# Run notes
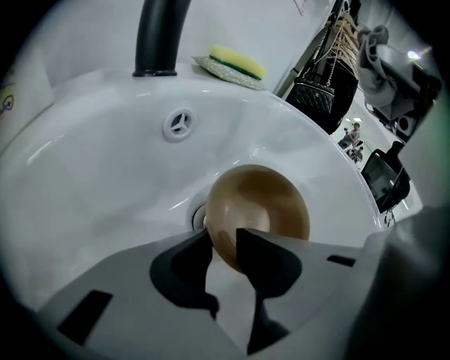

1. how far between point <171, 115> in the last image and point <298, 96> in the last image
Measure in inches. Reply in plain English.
Straight line: 21 in.
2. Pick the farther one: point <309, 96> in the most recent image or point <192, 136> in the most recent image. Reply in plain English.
point <309, 96> in the most recent image
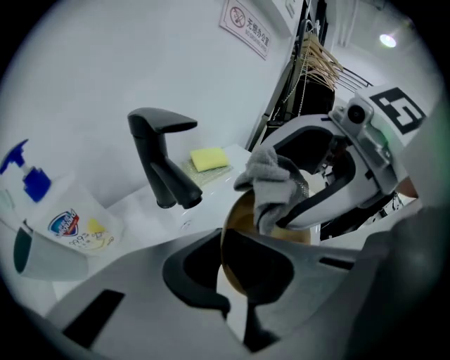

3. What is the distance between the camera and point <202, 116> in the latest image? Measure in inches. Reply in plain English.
Around 10 in.
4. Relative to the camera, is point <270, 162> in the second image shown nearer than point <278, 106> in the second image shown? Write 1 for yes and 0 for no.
1
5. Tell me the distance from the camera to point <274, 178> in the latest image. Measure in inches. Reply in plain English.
Depth: 3 in.
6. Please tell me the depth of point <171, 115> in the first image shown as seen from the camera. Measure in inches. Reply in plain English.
Somewhere near 3 in.
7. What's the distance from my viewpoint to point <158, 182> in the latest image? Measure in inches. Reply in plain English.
Depth: 6 in.
